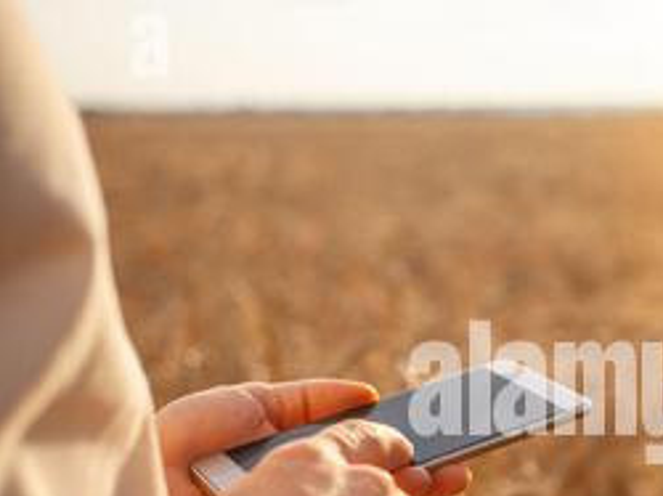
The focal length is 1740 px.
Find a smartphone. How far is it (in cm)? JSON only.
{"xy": [430, 420], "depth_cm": 60.1}
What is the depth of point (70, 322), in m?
0.42
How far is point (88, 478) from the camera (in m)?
0.43
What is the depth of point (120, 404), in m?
0.44
